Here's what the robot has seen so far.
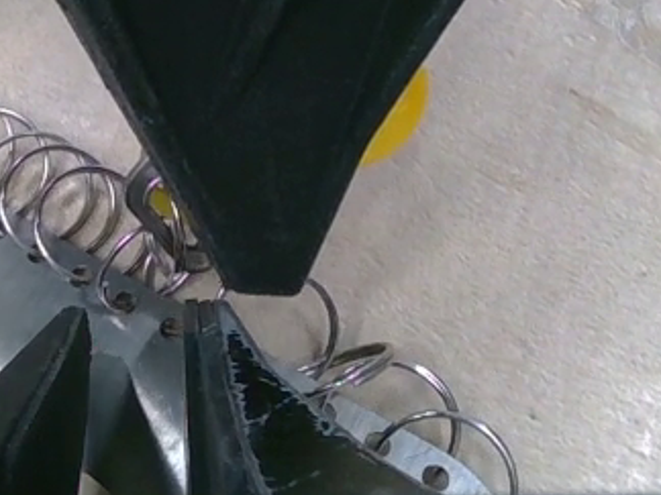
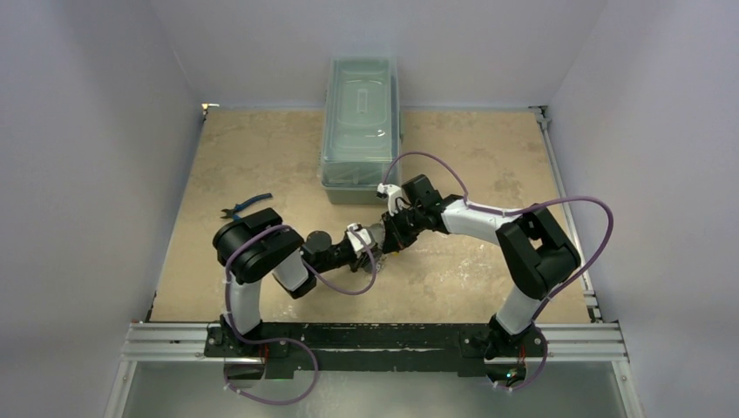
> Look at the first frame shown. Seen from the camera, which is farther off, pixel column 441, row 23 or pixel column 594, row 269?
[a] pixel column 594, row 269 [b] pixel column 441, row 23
a
